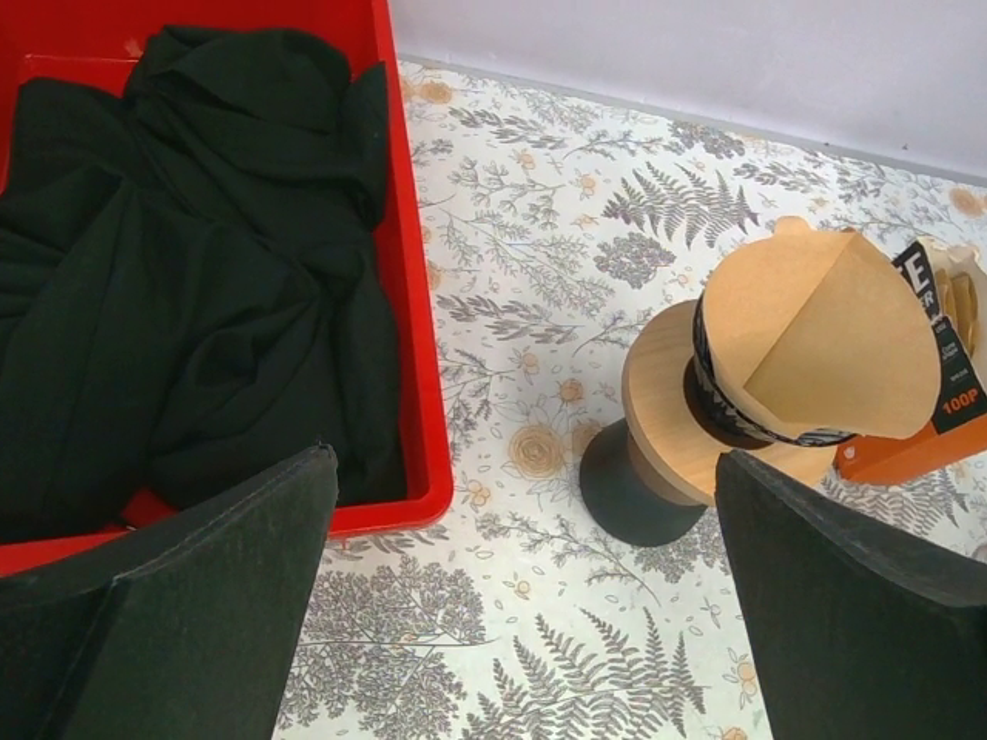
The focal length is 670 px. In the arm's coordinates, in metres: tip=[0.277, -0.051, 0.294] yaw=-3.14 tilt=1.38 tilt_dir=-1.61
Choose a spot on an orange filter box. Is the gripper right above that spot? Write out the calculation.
Orange filter box: pixel (953, 281)
Going straight down, the gripper lands at: (426, 635)
Offset right in the image: about 0.341 m
Offset up in the image: about 0.228 m
Image right, in the arm's axes = (cos(yaw), sin(yaw)) = (cos(-3.14), sin(-3.14)) = (-1.000, -0.002)
Image up, in the arm's axes = (-sin(yaw), cos(yaw)) = (0.002, -1.000)
Move = offset right * image right + offset up * image up = 0.341 * (-1.000, -0.002) + 0.228 * (0.002, -1.000) = (-0.341, -0.229) m
New position = tip + move = (0.277, -0.051) + (-0.341, -0.229) = (-0.064, -0.280) m
Length of the move = sqrt((-0.341)^2 + (-0.229)^2) = 0.411 m
Lined up (within 0.02 m)? 0.411 >= 0.02, so no
